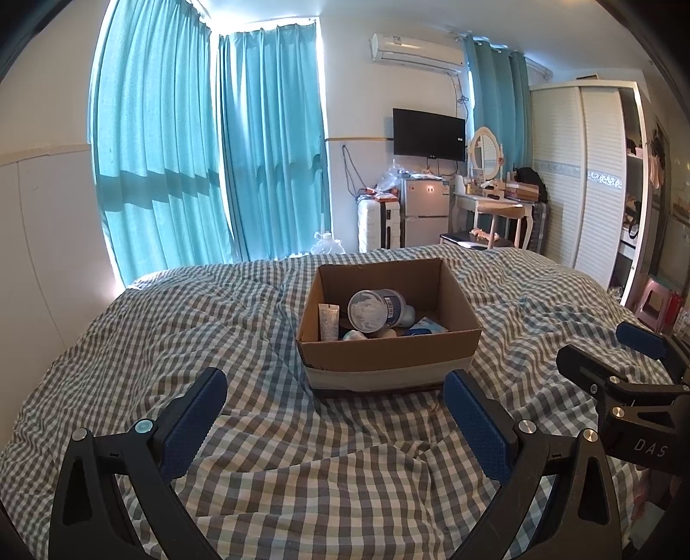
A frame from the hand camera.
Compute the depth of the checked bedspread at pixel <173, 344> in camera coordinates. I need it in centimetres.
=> 34.9 centimetres, roughly.
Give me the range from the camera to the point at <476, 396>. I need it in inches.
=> Approximately 3.3 inches.
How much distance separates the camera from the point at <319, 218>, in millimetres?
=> The camera is 2374 millimetres from the point at <319, 218>.
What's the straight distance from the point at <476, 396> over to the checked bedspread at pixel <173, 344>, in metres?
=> Approximately 0.403 metres.
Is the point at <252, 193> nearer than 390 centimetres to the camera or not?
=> Yep.
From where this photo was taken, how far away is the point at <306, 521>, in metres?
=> The depth is 0.149 metres.
